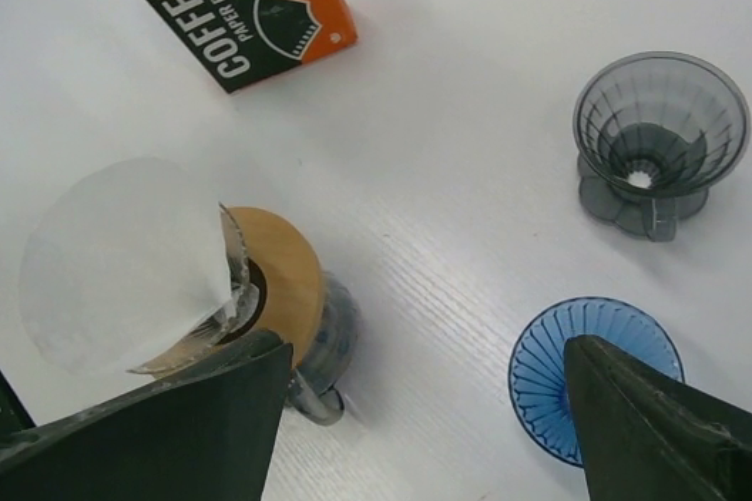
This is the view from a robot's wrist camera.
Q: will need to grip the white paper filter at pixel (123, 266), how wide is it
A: Around 10.7 cm, I'd say.
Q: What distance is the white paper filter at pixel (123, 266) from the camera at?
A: 25.2 cm from the camera.
